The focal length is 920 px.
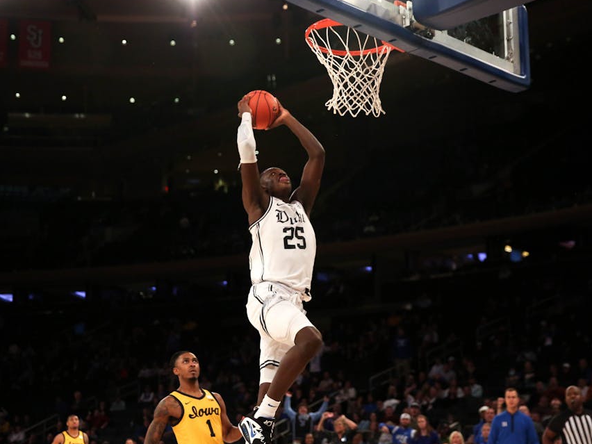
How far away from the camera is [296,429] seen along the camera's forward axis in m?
16.5

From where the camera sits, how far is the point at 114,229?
29.4 meters

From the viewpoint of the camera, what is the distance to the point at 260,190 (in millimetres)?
5973

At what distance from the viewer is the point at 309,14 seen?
78.4 ft

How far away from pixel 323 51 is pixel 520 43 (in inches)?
64.8

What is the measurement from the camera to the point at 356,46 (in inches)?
326

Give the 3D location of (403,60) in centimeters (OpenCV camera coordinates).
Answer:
(261, -392, 2251)

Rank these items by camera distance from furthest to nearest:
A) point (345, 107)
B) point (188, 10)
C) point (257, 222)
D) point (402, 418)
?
point (188, 10) > point (402, 418) > point (345, 107) > point (257, 222)

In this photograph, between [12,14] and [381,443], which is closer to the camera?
[381,443]

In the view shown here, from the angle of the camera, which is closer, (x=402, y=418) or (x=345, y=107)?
(x=345, y=107)

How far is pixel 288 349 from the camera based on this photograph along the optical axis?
609 cm

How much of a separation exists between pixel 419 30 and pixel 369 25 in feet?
1.36

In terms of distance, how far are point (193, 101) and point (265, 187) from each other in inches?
919

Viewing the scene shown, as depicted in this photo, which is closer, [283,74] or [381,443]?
[381,443]

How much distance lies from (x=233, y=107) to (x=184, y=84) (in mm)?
3890

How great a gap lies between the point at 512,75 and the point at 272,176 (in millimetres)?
2312

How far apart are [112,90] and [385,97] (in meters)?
9.46

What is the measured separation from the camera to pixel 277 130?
92.0 feet

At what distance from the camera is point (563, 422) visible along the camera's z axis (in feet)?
31.5

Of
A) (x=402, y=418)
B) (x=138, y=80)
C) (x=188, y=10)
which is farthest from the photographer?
(x=138, y=80)

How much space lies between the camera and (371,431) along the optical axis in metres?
15.4

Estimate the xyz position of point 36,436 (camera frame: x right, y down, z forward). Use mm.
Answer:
(-6554, 5422, 23267)

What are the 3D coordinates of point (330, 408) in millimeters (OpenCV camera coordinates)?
(670, 3639, 17979)
